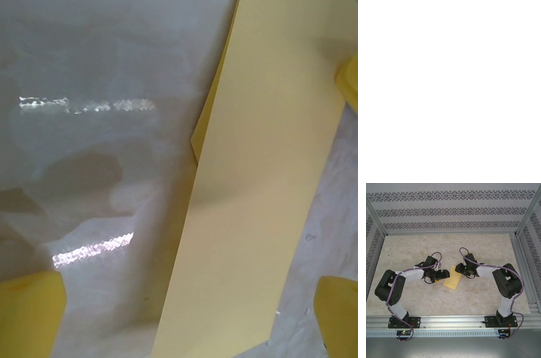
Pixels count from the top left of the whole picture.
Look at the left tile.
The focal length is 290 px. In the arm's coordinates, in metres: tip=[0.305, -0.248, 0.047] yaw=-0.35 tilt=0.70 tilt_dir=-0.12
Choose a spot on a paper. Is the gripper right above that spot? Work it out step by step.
Paper: at (268, 164)
Spot straight below the gripper: (141, 249)
Offset right in the picture ≈ 0.071 m
Offset up in the picture ≈ 0.024 m
Picture right, in the arm's axes = (cos(yaw), sin(yaw)) = (cos(-0.35), sin(-0.35)) = (0.939, -0.343)
Picture up, in the arm's axes = (-sin(yaw), cos(yaw)) = (0.343, 0.939)
Move = offset right * picture right + offset up * picture up = 0.071 * (0.939, -0.343) + 0.024 * (0.343, 0.939) = (0.075, -0.002) m
Goal = tip + move = (0.305, -0.248) + (0.075, -0.002) = (0.380, -0.250) m
Distance to move = sqrt(0.075^2 + (-0.002)^2) = 0.075 m
Lined up (within 0.02 m)? 0.075 >= 0.02, so no
